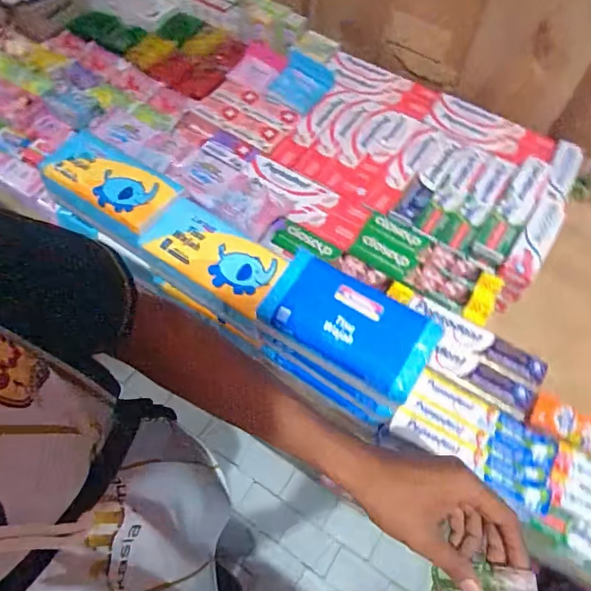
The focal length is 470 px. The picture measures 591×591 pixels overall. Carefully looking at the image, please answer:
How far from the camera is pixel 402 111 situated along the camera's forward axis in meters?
0.870

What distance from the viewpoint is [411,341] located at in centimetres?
49.8

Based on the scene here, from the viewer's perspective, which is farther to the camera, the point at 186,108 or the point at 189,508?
the point at 186,108

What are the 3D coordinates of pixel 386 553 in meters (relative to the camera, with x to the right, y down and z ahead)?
(0.239, 0.674, 1.239)

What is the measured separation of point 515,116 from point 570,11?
178 millimetres

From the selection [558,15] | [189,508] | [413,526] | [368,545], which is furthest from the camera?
[368,545]

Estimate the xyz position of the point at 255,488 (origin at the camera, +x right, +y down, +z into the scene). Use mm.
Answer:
(-114, 551, 1351)

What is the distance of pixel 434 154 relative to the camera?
81.6cm

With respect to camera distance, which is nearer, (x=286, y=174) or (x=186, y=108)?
(x=286, y=174)

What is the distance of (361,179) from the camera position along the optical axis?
0.787 metres

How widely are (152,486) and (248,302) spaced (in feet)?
0.729

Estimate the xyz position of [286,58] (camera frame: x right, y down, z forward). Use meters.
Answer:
(-0.017, -0.459, 0.917)

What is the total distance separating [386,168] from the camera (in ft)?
2.615

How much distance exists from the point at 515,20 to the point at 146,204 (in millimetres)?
700

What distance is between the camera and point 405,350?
1.630 ft

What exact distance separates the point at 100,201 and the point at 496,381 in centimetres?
57.1

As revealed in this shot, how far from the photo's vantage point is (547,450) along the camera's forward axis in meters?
0.577

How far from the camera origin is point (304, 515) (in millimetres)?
1311

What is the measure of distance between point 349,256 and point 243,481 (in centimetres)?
89.9

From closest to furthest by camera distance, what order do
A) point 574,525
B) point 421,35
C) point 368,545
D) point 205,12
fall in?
point 574,525, point 421,35, point 205,12, point 368,545

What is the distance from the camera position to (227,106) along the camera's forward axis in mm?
868

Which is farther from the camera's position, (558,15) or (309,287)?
(558,15)

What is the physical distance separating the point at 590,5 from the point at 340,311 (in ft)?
2.169
